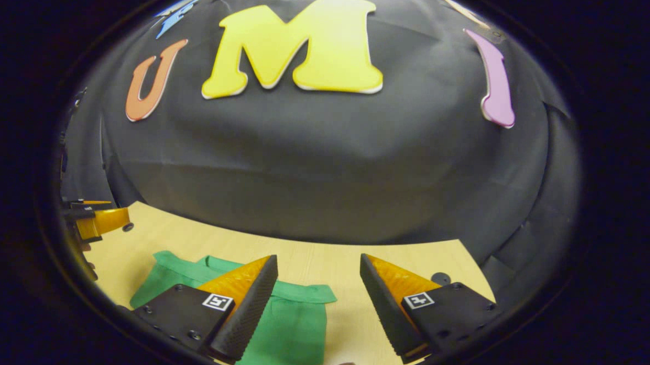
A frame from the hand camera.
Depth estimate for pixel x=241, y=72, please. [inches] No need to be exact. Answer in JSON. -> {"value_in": 10}
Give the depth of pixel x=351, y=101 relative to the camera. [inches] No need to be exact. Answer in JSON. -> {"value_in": 11}
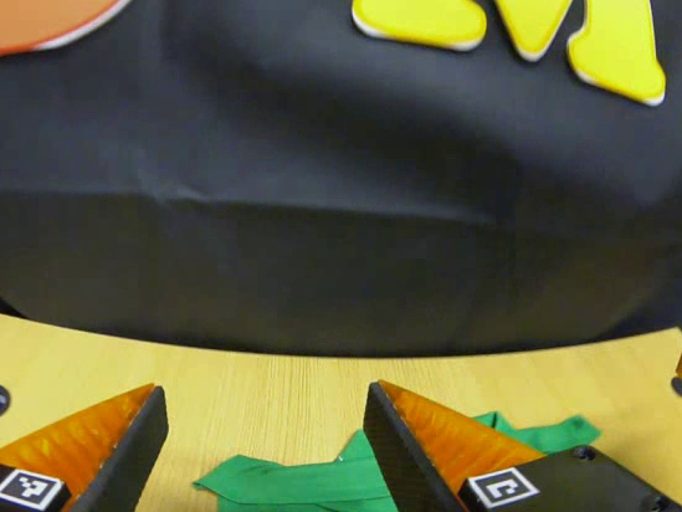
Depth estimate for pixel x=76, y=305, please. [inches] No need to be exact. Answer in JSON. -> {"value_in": 13}
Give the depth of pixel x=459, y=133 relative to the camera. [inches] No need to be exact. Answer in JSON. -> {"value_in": 12}
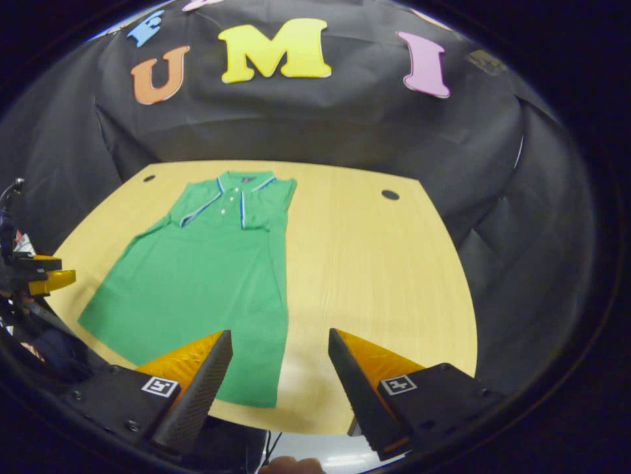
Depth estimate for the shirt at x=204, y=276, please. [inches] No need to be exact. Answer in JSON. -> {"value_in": 12}
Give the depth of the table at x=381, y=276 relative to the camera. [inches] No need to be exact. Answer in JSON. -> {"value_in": 14}
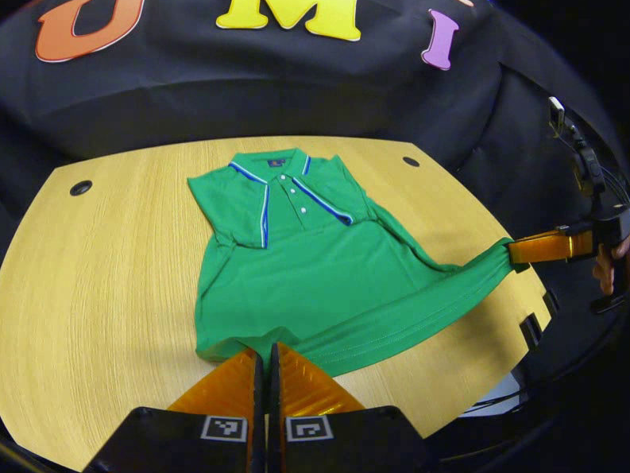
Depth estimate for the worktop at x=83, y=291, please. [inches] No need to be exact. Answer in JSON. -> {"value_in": 8}
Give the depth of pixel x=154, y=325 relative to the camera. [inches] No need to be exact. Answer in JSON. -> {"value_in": 9}
